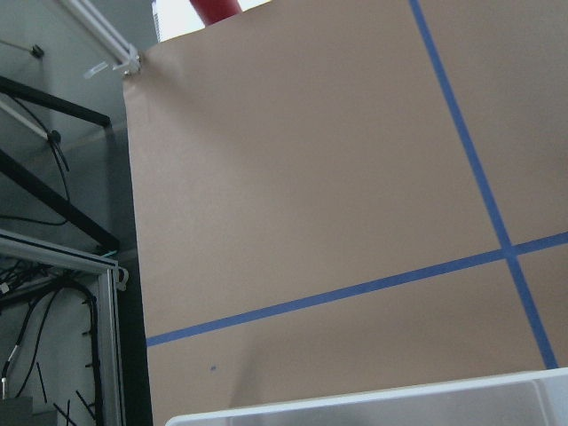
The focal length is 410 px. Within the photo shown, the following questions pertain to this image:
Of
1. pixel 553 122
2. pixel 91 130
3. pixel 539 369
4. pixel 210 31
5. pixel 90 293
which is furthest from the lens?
pixel 91 130

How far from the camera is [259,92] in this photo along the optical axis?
20.85 inches

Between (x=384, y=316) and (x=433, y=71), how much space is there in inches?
11.00

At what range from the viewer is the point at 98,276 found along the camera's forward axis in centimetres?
138.0

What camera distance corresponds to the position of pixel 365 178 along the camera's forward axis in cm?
45.8

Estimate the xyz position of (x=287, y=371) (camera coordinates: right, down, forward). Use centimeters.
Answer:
(0.3, 16.2, 42.6)

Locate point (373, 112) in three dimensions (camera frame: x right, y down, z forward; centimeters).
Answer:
(10.3, -11.8, 47.6)

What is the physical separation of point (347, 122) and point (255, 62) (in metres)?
0.159

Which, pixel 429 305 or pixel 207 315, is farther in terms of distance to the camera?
pixel 207 315

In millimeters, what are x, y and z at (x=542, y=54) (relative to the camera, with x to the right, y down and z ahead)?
(276, -171, 437)

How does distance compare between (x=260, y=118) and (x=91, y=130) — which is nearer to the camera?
(x=260, y=118)

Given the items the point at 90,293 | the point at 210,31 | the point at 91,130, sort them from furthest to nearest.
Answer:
1. the point at 91,130
2. the point at 90,293
3. the point at 210,31

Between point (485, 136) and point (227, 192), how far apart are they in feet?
0.967

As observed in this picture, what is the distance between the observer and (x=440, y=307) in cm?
40.0

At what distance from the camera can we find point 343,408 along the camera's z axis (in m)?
0.397

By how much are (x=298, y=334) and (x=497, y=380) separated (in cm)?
19.7

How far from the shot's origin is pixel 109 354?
1.287 metres

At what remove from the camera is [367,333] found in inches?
16.26

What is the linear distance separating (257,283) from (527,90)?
35.5 centimetres

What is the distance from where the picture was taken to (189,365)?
0.457m

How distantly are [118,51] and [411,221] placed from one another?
1.483 feet

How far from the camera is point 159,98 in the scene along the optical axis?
57.5 cm

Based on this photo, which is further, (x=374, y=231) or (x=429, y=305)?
(x=374, y=231)
